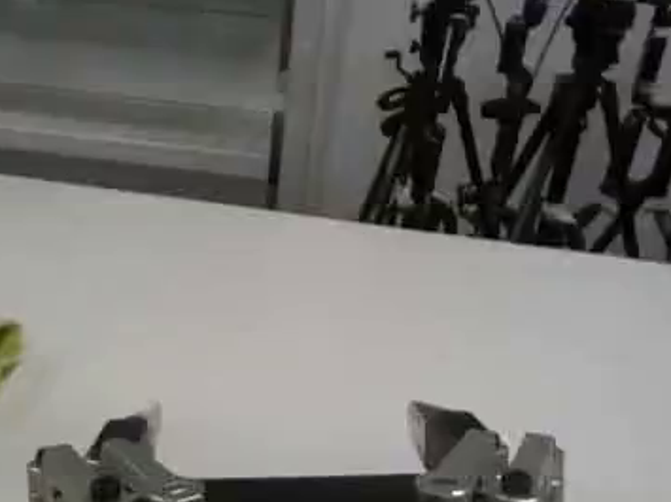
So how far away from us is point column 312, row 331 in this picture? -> 42.3 cm
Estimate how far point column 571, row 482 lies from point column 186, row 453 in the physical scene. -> 19.1 cm
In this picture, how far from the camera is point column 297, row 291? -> 47.7 cm
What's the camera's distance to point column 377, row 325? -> 44.3 cm
